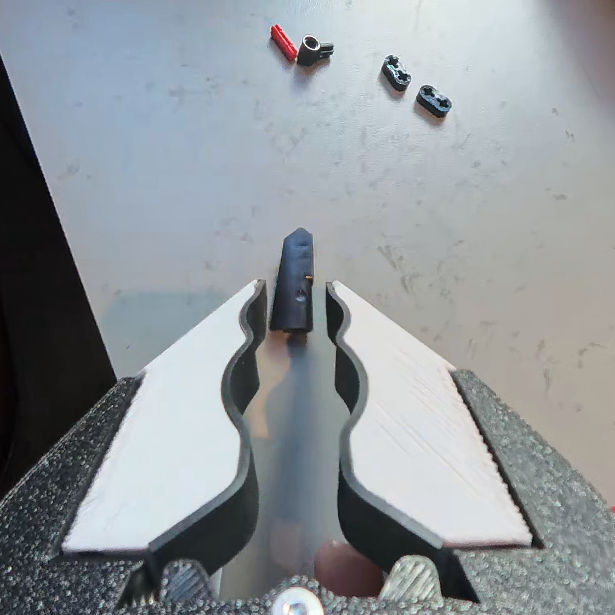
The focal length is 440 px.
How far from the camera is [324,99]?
190 mm

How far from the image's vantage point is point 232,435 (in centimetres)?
7.9

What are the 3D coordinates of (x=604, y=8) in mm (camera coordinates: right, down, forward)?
(144, -145, 227)

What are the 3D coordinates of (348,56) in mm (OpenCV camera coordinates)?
(17, -107, 198)

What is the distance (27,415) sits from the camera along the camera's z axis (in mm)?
209

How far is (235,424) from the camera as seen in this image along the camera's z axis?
81 mm

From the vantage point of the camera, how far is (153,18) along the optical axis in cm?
18.9

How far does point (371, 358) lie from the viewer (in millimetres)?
100

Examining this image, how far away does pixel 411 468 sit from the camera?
0.073 meters

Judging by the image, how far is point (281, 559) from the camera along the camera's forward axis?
0.452ft

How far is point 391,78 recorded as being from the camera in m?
0.194

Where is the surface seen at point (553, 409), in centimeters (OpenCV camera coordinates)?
(9.2, 3.9, 16.6)
